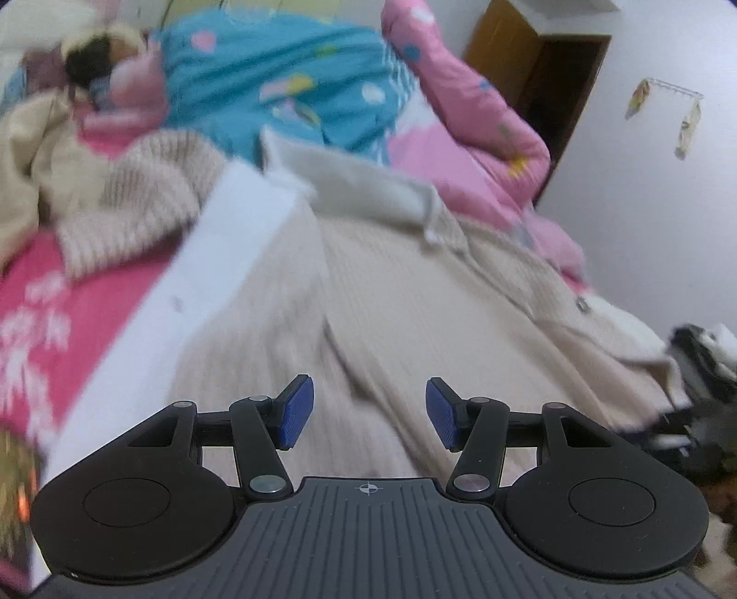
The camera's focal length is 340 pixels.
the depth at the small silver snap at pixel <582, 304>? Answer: 0.492 metres.
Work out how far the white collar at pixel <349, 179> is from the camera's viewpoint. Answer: 0.523 metres.
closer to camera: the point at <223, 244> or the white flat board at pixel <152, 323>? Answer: The white flat board at pixel <152, 323>.
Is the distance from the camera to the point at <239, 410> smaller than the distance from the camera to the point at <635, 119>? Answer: Yes.
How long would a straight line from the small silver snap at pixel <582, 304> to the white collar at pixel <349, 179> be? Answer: 0.433 metres.
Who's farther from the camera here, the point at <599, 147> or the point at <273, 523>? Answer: The point at <599, 147>.
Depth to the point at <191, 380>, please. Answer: 0.186 metres.
